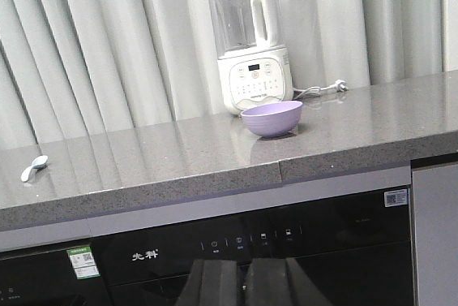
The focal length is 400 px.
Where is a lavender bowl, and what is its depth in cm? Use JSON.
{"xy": [273, 119], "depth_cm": 81.0}
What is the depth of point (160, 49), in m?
1.273
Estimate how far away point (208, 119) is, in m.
1.224
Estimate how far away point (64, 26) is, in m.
1.237
